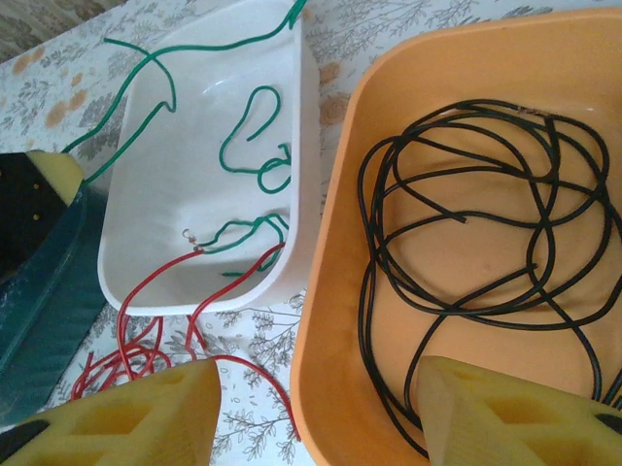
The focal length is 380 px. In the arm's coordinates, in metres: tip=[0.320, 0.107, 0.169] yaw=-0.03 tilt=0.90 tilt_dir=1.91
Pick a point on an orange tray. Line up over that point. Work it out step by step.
Orange tray: pixel (327, 291)
Spot straight below the gripper: (423, 378)
Offset right in the image ≈ -0.037 m
Offset up in the image ≈ 0.045 m
Image right, in the arm's axes = (cos(yaw), sin(yaw)) = (cos(-0.03), sin(-0.03)) = (1.000, -0.030)
Image up, in the arm's axes = (-sin(yaw), cos(yaw)) = (0.030, 1.000)
Move = offset right × image right + offset up × image up = -0.037 × (1.000, -0.030) + 0.045 × (0.030, 1.000) = (-0.036, 0.046) m
Goal = tip + move = (0.320, 0.107) + (-0.036, 0.046) = (0.284, 0.153) m
Distance to move = √((-0.036)² + 0.046²) = 0.058 m
Already lined up (within 0.02 m)? 0.058 ≥ 0.02, so no
